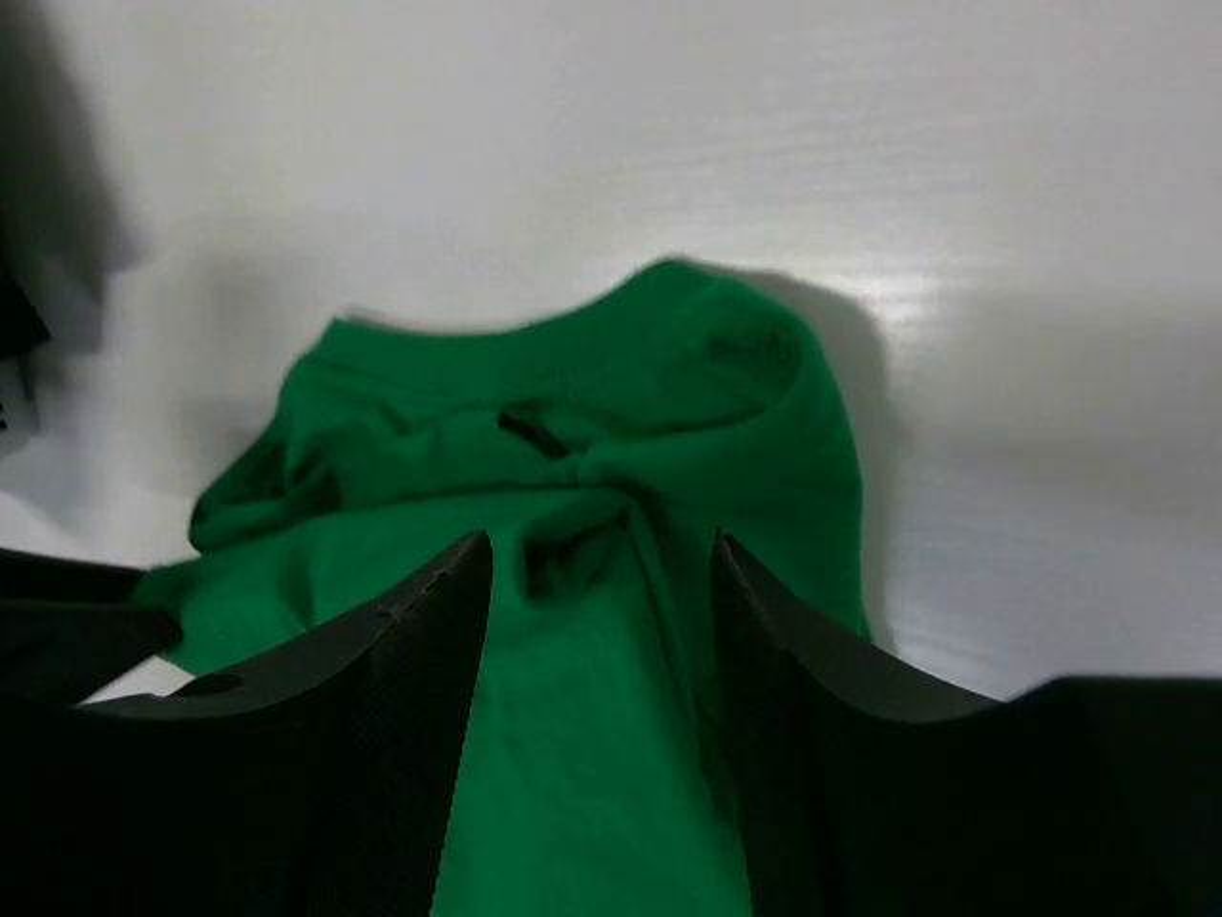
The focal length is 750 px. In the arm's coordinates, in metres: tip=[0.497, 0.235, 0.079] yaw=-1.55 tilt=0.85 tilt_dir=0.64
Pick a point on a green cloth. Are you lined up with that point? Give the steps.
Green cloth: pixel (638, 421)
Going straight down, the gripper lands at: (696, 502)
Offset right in the image ≈ -0.021 m
Offset up in the image ≈ 0.017 m
Image right, in the arm's axes = (cos(yaw), sin(yaw)) = (cos(-1.55), sin(-1.55)) = (0.021, -1.000)
Image up, in the arm's axes = (-sin(yaw), cos(yaw)) = (1.000, 0.021)
Move = offset right · image right + offset up · image up = -0.021 · (0.021, -1.000) + 0.017 · (1.000, 0.021) = (0.017, 0.021) m
Goal = tip + move = (0.497, 0.235) + (0.017, 0.021) = (0.514, 0.256) m
Length of the move = √(0.017² + 0.021²) = 0.027 m
Lined up (within 0.02 m)? 0.027 ≥ 0.02, so no
